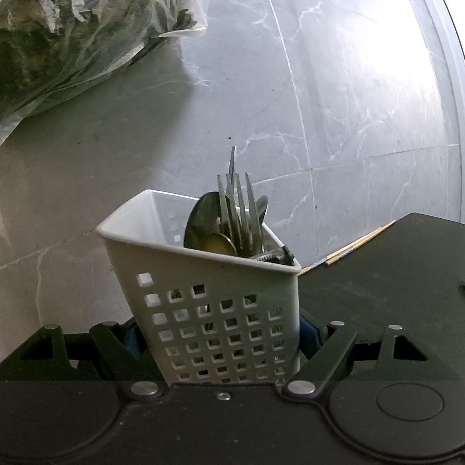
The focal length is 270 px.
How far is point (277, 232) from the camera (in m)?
0.349
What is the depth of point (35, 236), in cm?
23.1
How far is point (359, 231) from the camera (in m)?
0.422
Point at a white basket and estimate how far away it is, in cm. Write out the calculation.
Location: (217, 318)
Edge pixels: (121, 286), (297, 286)
Apparent span = 297 - 121 = 176 px
Physical span ~ 7.6 cm
Depth = focal length * physical span / apparent span = 270 * 7.6 / 176 = 11.7 cm
